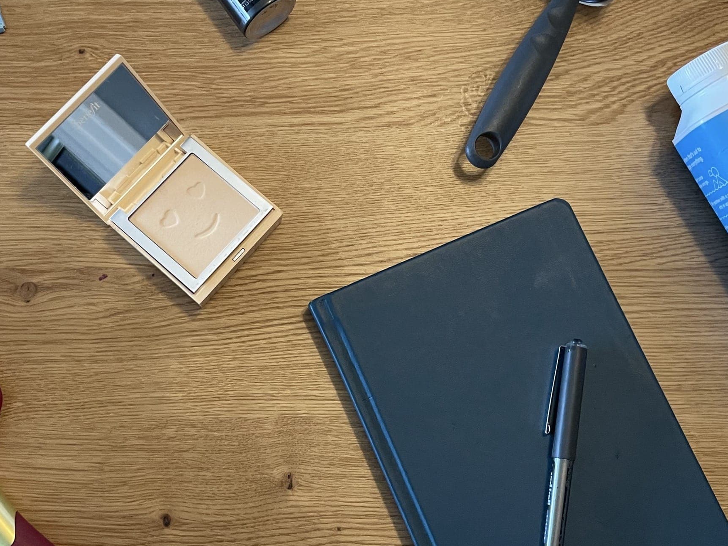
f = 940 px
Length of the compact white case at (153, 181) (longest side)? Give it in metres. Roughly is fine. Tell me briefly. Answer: Best guess, 0.11 meters.
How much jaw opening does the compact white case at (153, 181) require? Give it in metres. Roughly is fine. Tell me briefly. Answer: Approximately 0.06 meters.
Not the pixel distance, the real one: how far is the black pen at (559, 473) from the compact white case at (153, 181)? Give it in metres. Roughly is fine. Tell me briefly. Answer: Roughly 0.24 meters.
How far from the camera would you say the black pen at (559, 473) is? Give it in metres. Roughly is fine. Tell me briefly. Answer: Depth: 0.43 meters.
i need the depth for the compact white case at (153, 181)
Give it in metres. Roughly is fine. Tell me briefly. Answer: Close to 0.45 meters.
